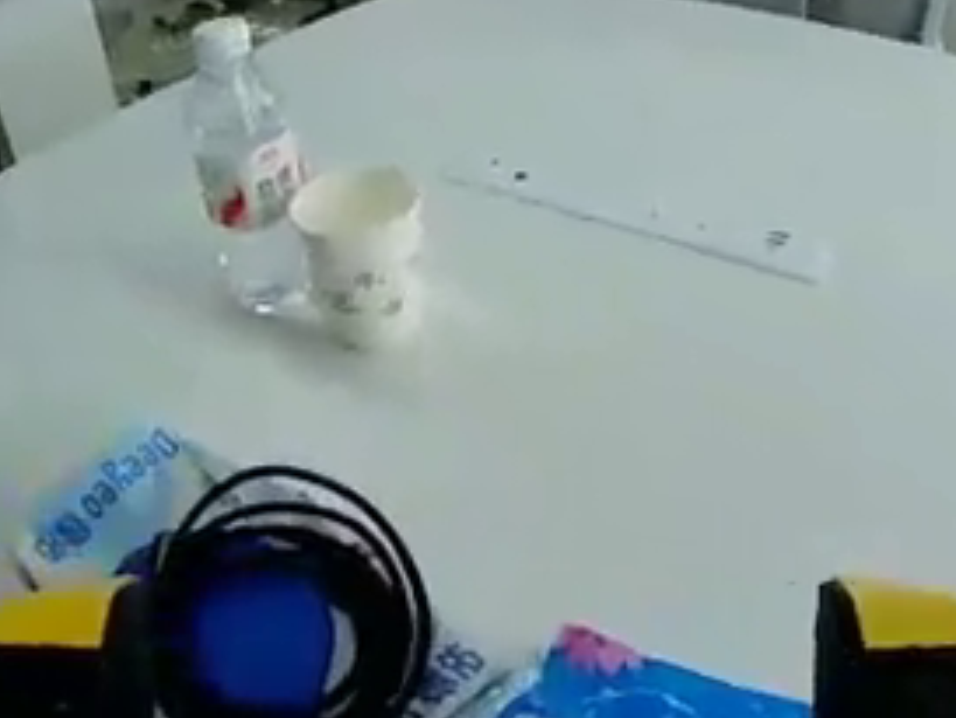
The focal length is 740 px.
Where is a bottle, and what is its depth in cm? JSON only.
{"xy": [243, 141], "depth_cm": 39.0}
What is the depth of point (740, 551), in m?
0.29
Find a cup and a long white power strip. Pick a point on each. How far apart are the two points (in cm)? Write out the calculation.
Cup: at (358, 222), depth ≈ 40.5 cm
Long white power strip: at (765, 246), depth ≈ 48.1 cm
Offset across the image ≈ 26.6 cm
Depth offset = 48.1 - 40.5 = 7.6 cm
Distance = √(offset across the image² + depth offset²) = √(26.6² + 7.6²) = 27.7 cm
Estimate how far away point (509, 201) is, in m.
0.55
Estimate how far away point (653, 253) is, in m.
0.48
